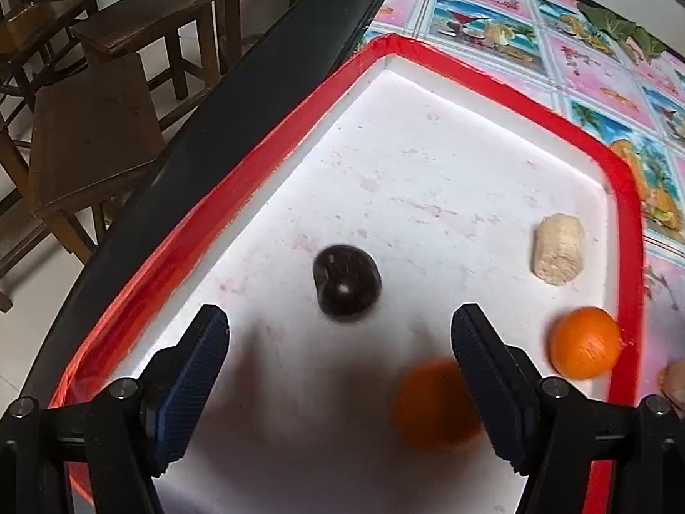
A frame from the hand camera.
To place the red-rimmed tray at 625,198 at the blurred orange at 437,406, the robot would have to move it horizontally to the left in the image.
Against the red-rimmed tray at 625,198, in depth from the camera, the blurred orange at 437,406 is closer.
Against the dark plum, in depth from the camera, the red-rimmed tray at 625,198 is farther.
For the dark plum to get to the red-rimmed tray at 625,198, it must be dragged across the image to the right.
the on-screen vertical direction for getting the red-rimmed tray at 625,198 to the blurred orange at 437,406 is down
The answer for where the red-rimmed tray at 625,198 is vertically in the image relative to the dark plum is up.
